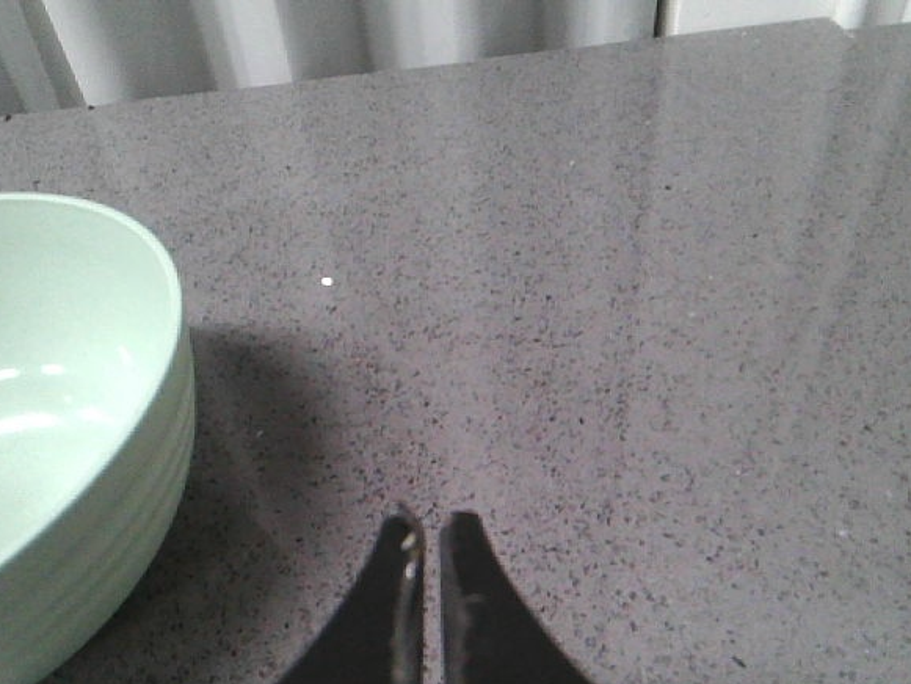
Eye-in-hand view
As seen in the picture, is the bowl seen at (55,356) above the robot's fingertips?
yes

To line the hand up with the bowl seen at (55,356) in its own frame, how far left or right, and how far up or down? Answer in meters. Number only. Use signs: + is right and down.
[-0.146, 0.038]

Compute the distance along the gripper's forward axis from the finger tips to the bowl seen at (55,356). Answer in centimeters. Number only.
19.7

